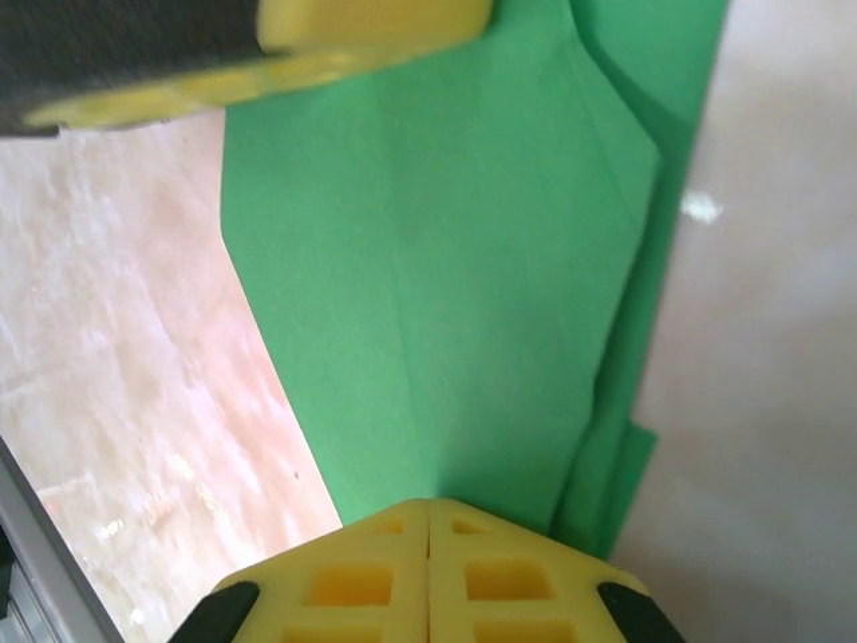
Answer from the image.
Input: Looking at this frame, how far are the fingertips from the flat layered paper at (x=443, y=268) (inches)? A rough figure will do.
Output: 2 inches
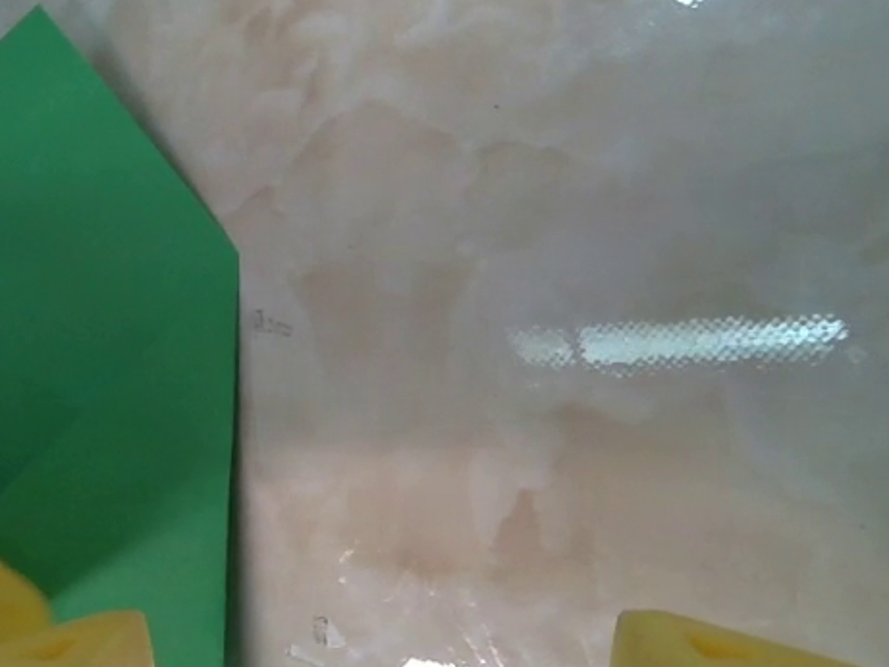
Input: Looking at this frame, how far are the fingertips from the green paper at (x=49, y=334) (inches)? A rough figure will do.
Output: 5 inches
